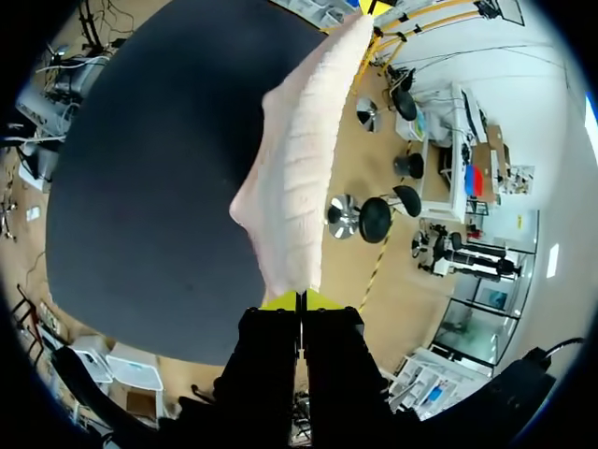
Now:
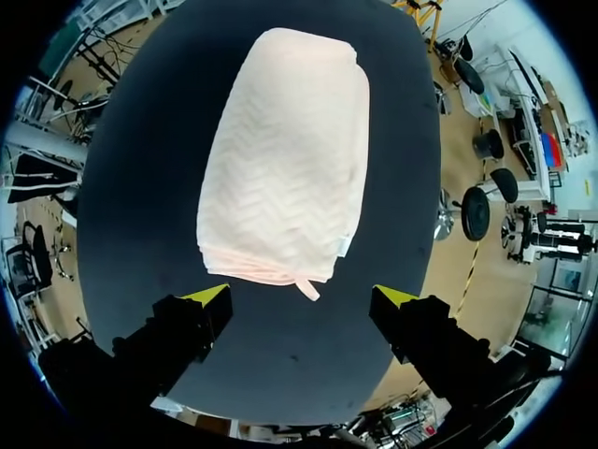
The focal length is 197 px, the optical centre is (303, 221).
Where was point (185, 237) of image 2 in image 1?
[133, 197]
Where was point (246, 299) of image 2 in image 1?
[162, 240]
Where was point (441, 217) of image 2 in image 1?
[343, 219]
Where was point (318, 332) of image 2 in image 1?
[203, 270]
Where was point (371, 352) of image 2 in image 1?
[241, 295]
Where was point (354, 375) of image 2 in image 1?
[231, 313]
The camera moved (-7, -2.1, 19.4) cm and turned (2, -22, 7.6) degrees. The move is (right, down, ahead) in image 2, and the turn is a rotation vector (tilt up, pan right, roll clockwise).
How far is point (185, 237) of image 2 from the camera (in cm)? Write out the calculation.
Same point in image 1: (133, 197)
Lens distortion: too large to triangulate
Estimated depth ≈ 23.6 cm
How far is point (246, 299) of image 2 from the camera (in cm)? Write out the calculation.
Same point in image 1: (162, 240)
Lens distortion: too large to triangulate
Estimated depth ≈ 24.9 cm
